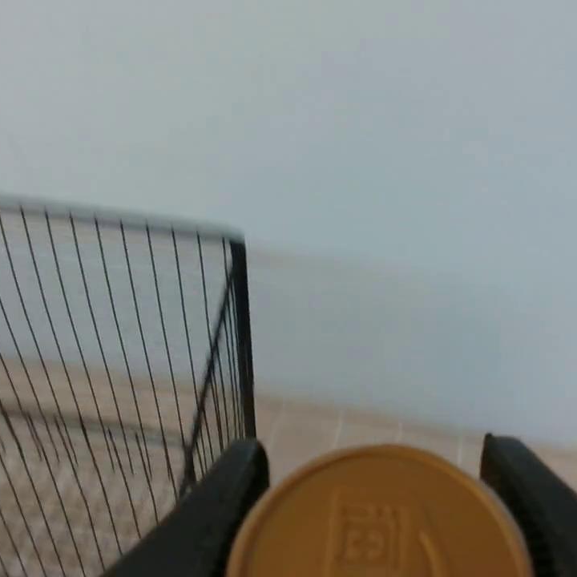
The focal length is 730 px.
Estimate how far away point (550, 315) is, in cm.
49.4
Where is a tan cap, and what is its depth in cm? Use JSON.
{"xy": [379, 521], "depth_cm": 7.9}
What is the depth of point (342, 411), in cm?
58.8
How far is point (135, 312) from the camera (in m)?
0.563
